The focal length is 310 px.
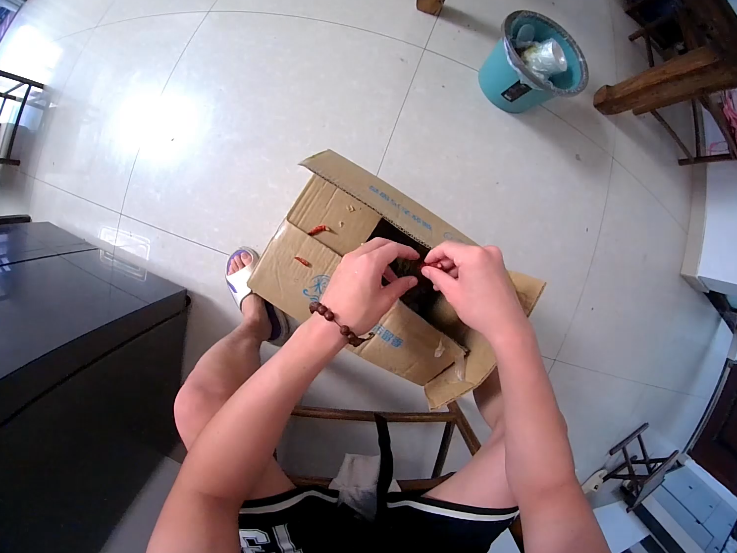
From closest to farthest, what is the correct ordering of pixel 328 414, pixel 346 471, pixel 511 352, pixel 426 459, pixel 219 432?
pixel 219 432 < pixel 511 352 < pixel 346 471 < pixel 328 414 < pixel 426 459

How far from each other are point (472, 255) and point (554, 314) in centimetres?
75.9

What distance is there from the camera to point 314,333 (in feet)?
1.027

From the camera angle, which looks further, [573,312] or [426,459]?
[426,459]

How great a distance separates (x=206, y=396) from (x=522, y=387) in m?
0.370

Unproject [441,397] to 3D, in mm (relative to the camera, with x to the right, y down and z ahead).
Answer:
(111, 184, 428)

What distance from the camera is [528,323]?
29.6 cm

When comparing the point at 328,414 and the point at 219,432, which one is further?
the point at 328,414

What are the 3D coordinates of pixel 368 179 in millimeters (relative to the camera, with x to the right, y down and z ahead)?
(0, -146, 445)

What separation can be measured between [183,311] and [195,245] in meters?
0.199

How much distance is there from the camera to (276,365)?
296 millimetres

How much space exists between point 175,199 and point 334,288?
28.92 inches

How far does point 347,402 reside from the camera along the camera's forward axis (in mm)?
929

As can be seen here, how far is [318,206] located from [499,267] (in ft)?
1.013

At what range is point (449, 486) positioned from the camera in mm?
395

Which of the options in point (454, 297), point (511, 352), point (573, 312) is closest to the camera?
point (511, 352)

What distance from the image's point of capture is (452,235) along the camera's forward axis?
46.1cm

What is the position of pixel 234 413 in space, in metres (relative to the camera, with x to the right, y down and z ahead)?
(-0.135, 0.138, 0.264)

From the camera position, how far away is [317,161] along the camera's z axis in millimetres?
392

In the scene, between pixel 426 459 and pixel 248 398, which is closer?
pixel 248 398

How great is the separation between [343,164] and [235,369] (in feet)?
1.165

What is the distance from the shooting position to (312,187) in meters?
0.484

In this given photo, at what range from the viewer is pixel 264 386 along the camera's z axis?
0.281m
